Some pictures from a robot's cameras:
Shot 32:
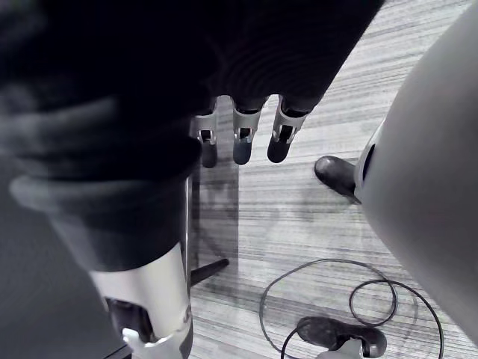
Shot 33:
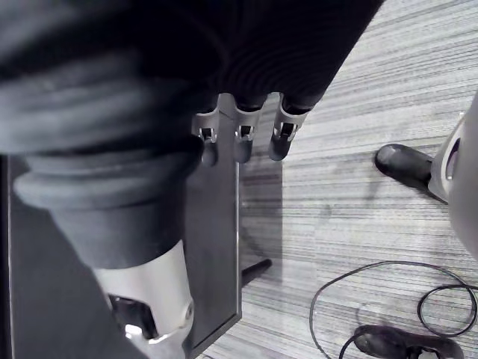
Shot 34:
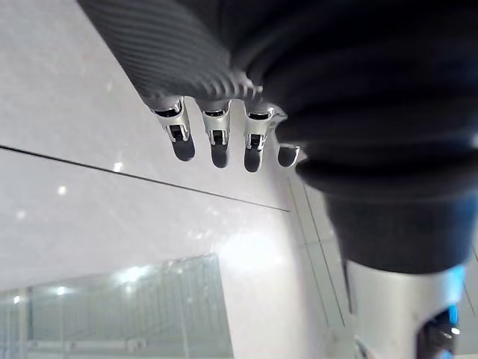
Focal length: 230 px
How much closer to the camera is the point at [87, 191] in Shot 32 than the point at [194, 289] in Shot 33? 278 mm
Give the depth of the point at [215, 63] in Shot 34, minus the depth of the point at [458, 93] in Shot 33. -344 mm
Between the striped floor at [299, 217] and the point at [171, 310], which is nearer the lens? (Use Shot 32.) the point at [171, 310]
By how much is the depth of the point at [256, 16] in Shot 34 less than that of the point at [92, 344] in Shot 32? 254 mm
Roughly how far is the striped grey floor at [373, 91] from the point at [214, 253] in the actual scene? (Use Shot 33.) 481 mm
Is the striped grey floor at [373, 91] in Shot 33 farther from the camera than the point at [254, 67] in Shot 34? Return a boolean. true
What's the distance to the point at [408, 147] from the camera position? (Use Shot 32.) 111 mm
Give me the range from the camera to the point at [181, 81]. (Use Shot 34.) 86 mm
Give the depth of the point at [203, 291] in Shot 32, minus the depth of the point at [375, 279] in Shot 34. 629 mm
